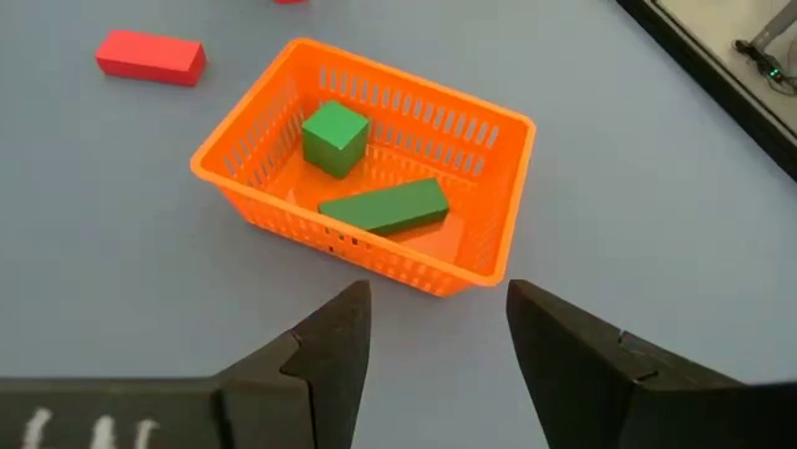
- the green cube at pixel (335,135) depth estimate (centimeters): 23
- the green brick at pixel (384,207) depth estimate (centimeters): 22
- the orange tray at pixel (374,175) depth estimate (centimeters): 26
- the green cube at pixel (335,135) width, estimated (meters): 0.04
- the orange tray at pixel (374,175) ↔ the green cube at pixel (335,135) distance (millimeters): 38
